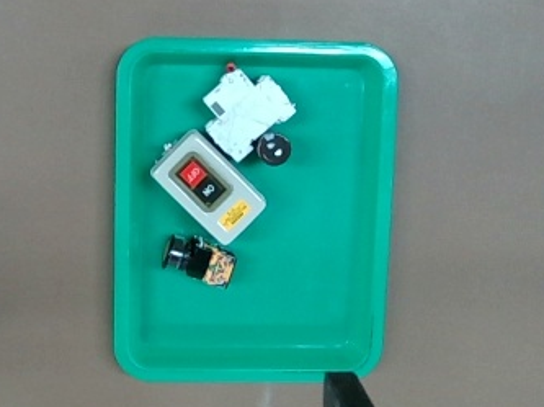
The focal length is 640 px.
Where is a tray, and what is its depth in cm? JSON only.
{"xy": [299, 316], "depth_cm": 63.9}
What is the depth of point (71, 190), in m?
0.620
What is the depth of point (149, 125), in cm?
61.1
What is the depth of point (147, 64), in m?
0.597
